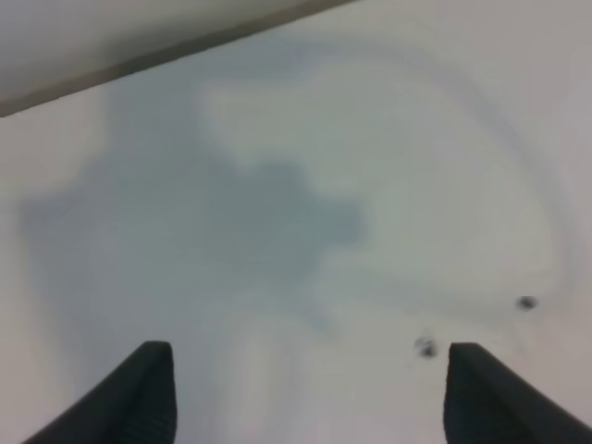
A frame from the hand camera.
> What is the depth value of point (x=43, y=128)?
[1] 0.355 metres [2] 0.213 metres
1
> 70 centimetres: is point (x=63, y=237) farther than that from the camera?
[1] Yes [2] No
2
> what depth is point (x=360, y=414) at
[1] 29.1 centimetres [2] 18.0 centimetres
1
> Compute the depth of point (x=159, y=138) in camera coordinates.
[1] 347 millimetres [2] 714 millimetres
1
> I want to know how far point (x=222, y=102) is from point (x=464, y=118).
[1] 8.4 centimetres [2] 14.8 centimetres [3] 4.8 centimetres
2
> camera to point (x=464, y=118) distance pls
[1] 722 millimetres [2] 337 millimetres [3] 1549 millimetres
2
